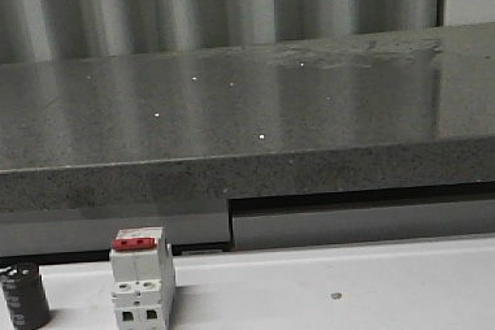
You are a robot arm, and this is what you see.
In real life, the cylinder near <22, 290> is about 5 centimetres long.
The straight-line distance between the breaker near <142, 252> and the cylinder near <22, 290> is 10 centimetres.
